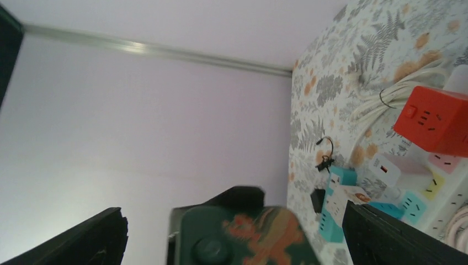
> If the image were cropped to keep only x >= width / 2, would the white adapter be cut out?
A) no
B) yes
A) no
> Which side of centre, right or left, is the only one the red socket cube at (436,124) is absent from?
A) left
B) right
A) left
> If y coordinates were measured upward from the bottom edge of the photo, which of the red socket cube at (436,124) or the white adapter would have the smaller y?
A) the red socket cube
B) the white adapter
B) the white adapter
> If you slide a card upward over the picture from the bottom, which of the white adapter or the red socket cube at (436,124) disappears sooner?
A) the red socket cube
B) the white adapter
B) the white adapter
